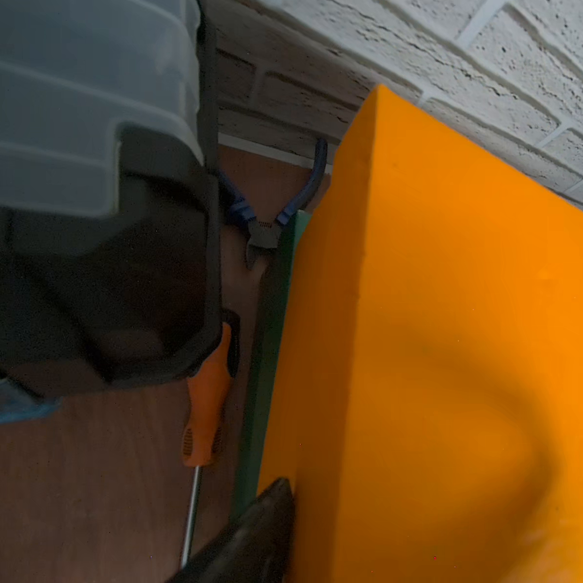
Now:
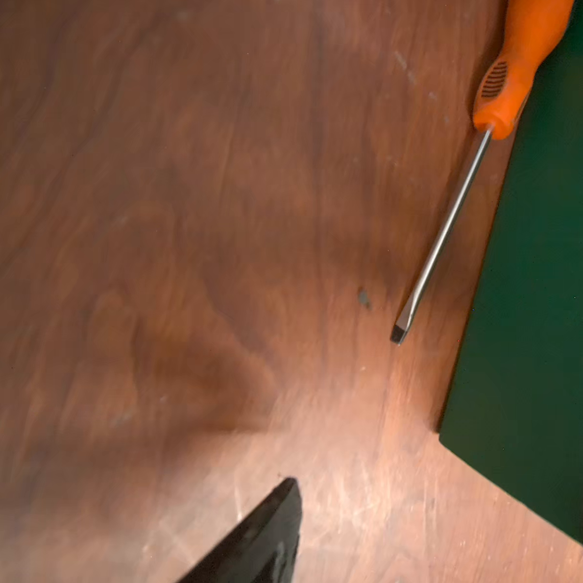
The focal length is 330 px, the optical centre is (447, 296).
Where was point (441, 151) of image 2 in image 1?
[137, 538]
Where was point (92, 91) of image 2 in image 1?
out of view
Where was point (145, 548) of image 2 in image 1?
out of view
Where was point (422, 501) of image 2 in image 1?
out of view
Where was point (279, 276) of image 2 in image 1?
out of view
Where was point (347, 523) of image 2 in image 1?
out of view
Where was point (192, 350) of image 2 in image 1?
out of view
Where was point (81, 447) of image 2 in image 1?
out of view
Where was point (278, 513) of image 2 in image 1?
on the gripper
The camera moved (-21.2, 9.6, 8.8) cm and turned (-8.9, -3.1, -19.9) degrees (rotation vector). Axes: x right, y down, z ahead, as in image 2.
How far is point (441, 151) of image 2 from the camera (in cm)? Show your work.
Match in image 1: (137, 538)
Lens distortion: small, but non-square pixels can throw off triangulation
Estimated depth ≈ 14.5 cm
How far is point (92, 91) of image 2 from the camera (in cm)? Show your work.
Match in image 1: out of view, so can't triangulate
Estimated depth ≈ 8.2 cm
